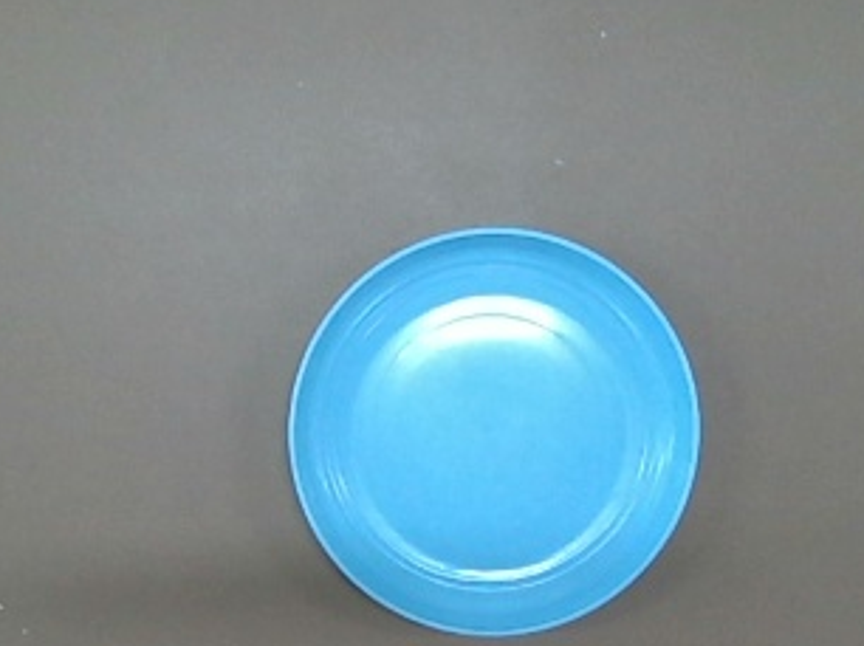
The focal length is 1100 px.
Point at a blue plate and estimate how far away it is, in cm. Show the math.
Pixel: (495, 413)
Edge pixels: (289, 431), (698, 431)
Span in the image = 698 − 289 = 409 px
Real span ≈ 19.8 cm
Distance from the camera = focal length × real span ÷ span in the image = 1100 × 19.8 ÷ 409 = 53.3 cm
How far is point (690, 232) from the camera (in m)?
0.545
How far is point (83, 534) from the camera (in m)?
0.555
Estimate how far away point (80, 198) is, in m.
0.540
